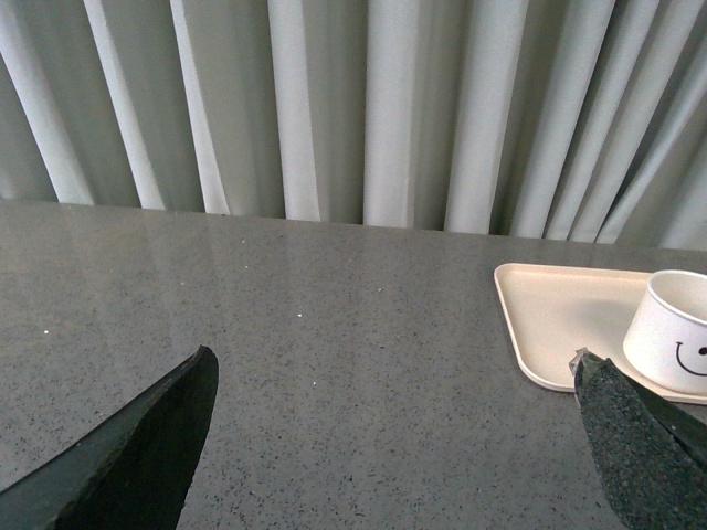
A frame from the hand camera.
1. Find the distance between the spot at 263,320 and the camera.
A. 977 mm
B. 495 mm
B
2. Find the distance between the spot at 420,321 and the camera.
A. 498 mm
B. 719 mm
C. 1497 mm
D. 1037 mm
A
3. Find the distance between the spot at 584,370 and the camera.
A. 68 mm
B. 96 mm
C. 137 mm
B
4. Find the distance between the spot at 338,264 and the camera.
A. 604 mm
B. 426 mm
A
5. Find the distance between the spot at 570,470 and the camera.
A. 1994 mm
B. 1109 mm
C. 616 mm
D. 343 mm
D
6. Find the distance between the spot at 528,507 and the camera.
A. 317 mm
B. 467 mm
A
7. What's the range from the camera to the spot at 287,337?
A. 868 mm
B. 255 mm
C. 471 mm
C
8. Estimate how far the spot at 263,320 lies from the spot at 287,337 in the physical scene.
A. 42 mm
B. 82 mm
A
